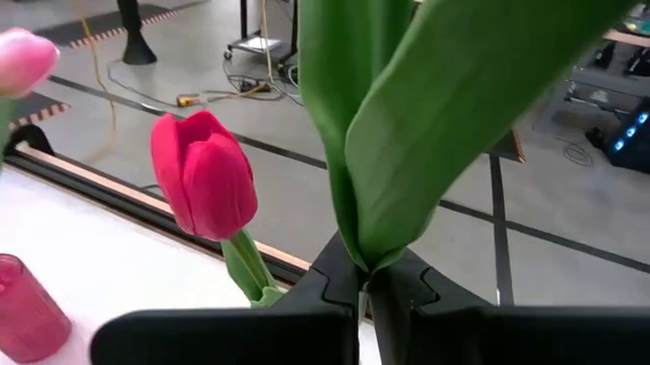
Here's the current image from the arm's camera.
<question>Tell me the distance from the viewpoint to the leaves at pixel (x=371, y=252). Report lengths in centimetres.</question>
<answer>8.5</answer>
<question>From where this photo was taken, how far away is pixel (x=73, y=123)? Report lengths in centimetres.</question>
<answer>209.3</answer>
<question>Estimate depth: pixel (x=493, y=281). Report lengths in centimetres.</question>
<answer>155.0</answer>
<question>How far from the camera would you say pixel (x=568, y=144) is? Report lengths in centimetres.</question>
<answer>270.4</answer>
<question>Compute the depth of pixel (x=142, y=278) in camera coordinates. Report lengths in centimetres.</question>
<answer>41.3</answer>
<question>nearer the camera? pixel (x=171, y=176) or pixel (x=122, y=185)</question>
<answer>pixel (x=171, y=176)</answer>
<question>Camera-to-pixel (x=281, y=38) range? Report lengths in centimetres.</question>
<answer>327.3</answer>
<question>how far is the leaves at pixel (x=371, y=252) from pixel (x=281, y=38) in real life
Report lengths in centimetres.</question>
<answer>354.0</answer>
